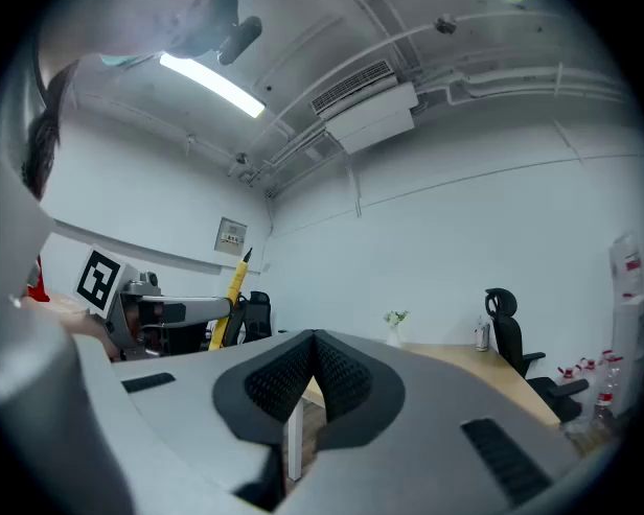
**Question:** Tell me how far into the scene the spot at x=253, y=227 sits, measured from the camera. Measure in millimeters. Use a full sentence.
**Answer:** The range from the camera to the spot at x=253, y=227 is 2632 millimeters.

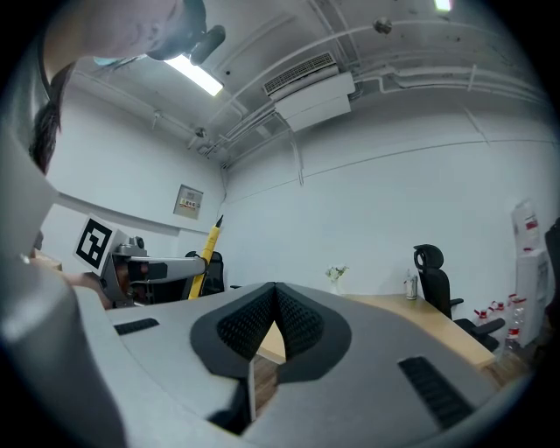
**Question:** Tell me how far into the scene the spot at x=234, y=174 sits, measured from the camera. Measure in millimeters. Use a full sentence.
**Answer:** The range from the camera to the spot at x=234, y=174 is 2751 millimeters.

